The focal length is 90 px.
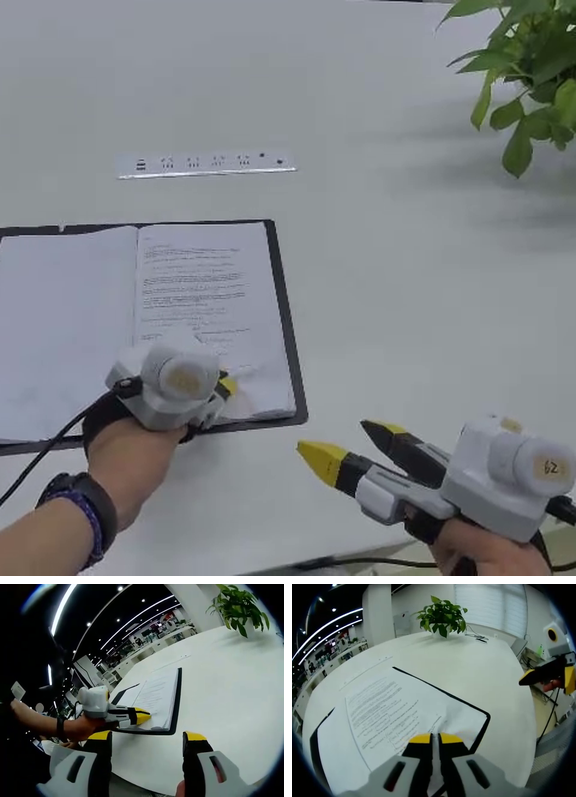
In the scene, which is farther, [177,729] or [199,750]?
[177,729]

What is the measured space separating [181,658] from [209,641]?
26.2 centimetres

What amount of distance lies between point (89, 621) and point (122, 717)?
11.426 feet

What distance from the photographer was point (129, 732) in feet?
0.93

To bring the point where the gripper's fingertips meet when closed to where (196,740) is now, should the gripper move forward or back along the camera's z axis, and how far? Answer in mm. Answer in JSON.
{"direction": "back", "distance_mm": 61}

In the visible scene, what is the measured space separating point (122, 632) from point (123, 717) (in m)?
6.24

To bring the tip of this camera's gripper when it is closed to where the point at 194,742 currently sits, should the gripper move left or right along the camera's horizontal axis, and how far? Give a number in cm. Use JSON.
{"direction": "right", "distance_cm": 3.7}

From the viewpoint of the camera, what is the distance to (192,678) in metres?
0.30

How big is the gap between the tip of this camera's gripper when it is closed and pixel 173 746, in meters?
0.09

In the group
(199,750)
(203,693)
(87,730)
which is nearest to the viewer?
(199,750)

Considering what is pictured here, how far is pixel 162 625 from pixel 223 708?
5.47 metres

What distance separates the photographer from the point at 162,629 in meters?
4.13

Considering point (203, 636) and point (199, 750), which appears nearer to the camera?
point (199, 750)

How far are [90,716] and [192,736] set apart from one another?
8.72 inches

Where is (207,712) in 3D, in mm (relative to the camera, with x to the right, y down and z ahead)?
(141, 45, 177)

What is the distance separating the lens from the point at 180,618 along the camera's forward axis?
4742 mm

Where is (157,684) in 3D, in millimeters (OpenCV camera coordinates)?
(50, -34, 399)

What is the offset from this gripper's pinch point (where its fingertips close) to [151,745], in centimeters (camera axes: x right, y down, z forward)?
(1.1, 6.7, 7.5)

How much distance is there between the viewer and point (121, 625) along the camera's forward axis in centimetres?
413.4

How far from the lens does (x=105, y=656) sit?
5.09 meters

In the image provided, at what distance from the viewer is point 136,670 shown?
0.92 metres

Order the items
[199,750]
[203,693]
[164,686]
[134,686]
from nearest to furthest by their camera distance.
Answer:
[199,750]
[203,693]
[164,686]
[134,686]

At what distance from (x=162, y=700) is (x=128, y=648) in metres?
5.68

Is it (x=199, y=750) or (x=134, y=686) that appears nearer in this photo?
(x=199, y=750)

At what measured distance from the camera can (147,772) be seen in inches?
5.82

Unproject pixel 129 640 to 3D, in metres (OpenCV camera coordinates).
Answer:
(-1.032, -3.329, 5.245)

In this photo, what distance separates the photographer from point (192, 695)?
24.8cm
